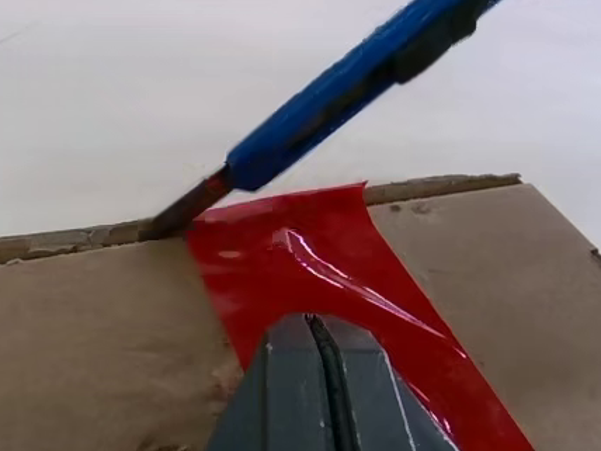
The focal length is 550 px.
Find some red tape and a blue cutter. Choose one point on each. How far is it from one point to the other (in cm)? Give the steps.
Red tape: at (305, 252), depth ≈ 13.1 cm
Blue cutter: at (410, 41), depth ≈ 11.2 cm
Gap across the image ≈ 4.6 cm
Depth gap = 13.1 - 11.2 = 1.9 cm
Straight-line distance = √(gap across the image² + depth gap²) = √(4.6² + 1.9²) = 5.0 cm
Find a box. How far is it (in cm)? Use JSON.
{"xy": [90, 371], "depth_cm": 10.4}
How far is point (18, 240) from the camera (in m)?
0.124
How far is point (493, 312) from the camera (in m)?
0.132
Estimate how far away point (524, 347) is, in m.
0.126
